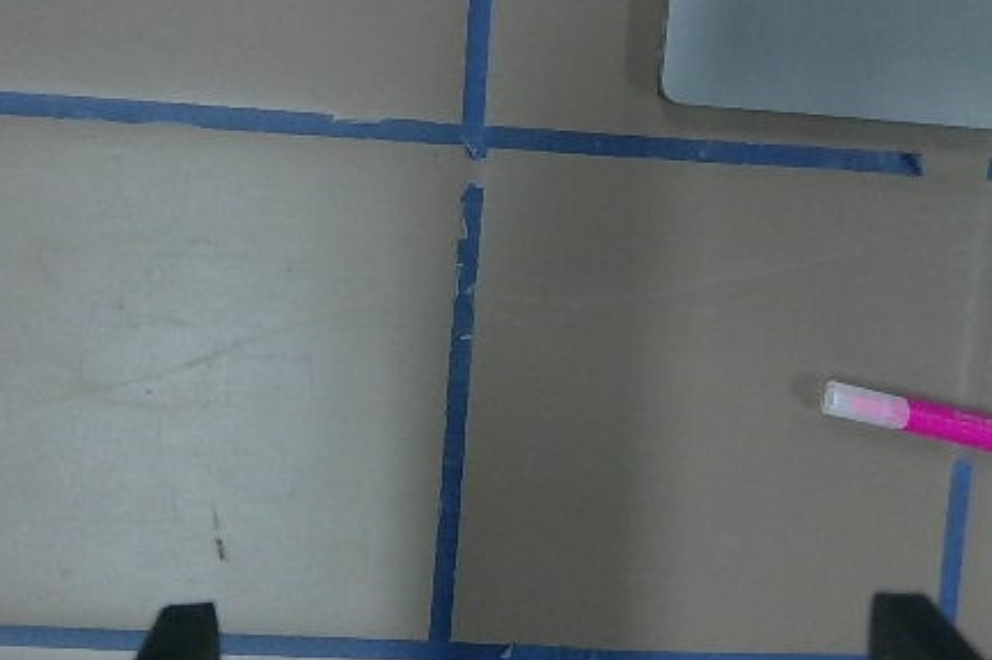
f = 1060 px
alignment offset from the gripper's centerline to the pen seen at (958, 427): right by 8.6 inches, then down by 2.6 inches
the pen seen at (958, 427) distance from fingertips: 15.6 inches
